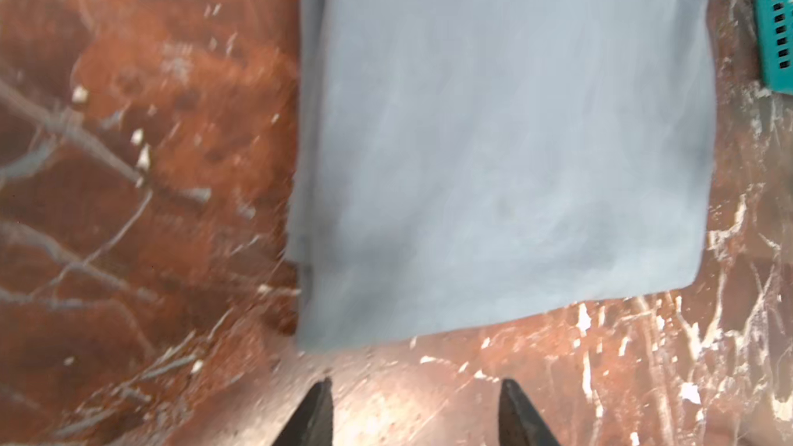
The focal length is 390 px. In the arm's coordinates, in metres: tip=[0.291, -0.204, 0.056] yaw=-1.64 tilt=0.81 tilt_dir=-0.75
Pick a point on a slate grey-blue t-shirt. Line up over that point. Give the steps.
Slate grey-blue t-shirt: pixel (499, 106)
Spot straight below the gripper: (334, 359)
Offset right in the picture ≈ 0.050 m
Offset up in the picture ≈ 0.083 m
Picture right, in the arm's axes = (cos(yaw), sin(yaw)) = (cos(-1.64), sin(-1.64)) = (-0.069, -0.998)
Picture up, in the arm's axes = (-sin(yaw), cos(yaw)) = (0.998, -0.069)
Move = offset right × picture right + offset up × picture up = 0.050 × (-0.069, -0.998) + 0.083 × (0.998, -0.069) = (0.079, -0.056) m
New position = tip + move = (0.291, -0.204) + (0.079, -0.056) = (0.370, -0.260) m
Distance to move = √(0.079² + (-0.056)²) = 0.097 m
Already lined up (within 0.02 m)? 0.097 ≥ 0.02, so no
